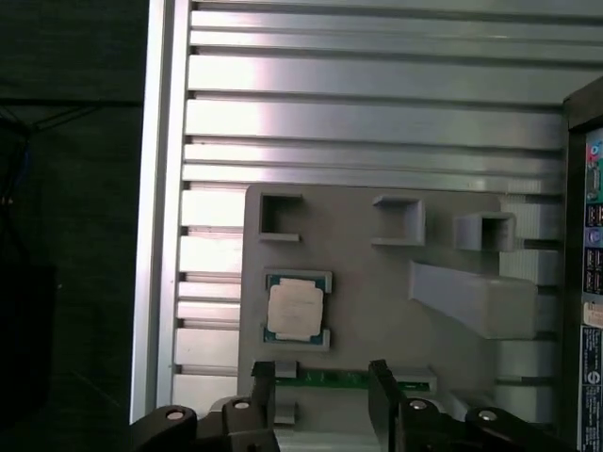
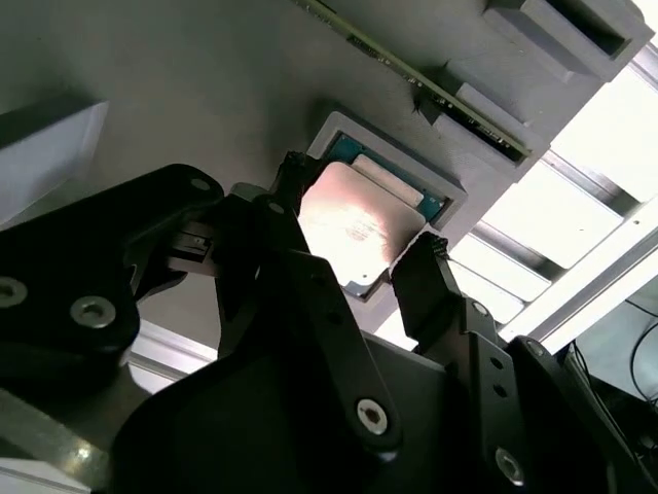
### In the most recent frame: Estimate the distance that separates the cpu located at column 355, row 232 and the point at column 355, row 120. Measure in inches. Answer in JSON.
{"value_in": 1.6}

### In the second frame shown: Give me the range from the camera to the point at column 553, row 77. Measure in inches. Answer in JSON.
{"value_in": 5.3}

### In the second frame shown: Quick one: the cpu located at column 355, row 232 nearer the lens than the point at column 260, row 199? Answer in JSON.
{"value": false}

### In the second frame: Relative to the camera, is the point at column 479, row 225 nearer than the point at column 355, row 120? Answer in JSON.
{"value": false}

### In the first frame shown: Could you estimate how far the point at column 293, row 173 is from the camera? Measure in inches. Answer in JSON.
{"value_in": 12.9}

